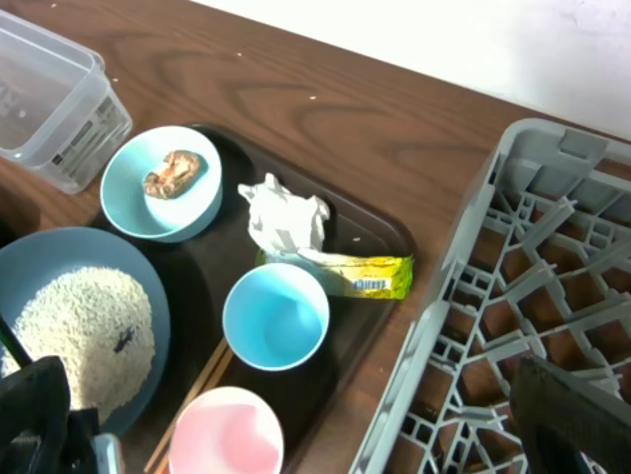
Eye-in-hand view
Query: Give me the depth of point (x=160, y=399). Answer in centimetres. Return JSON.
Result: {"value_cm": 37.4}
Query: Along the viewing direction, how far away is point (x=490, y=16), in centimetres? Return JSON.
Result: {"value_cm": 39.2}
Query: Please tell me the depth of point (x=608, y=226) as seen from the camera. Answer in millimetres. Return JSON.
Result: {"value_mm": 385}
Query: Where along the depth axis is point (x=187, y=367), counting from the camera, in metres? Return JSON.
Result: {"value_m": 0.383}
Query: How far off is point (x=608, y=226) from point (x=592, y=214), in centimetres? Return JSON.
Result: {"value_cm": 1.6}
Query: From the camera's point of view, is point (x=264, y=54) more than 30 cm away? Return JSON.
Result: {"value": true}
